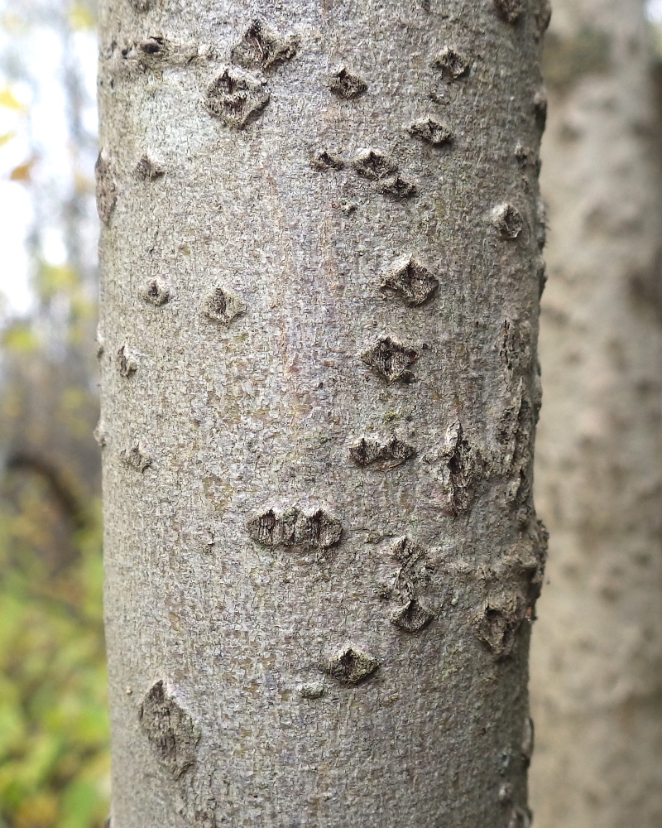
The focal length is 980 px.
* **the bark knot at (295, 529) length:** 2.8 cm
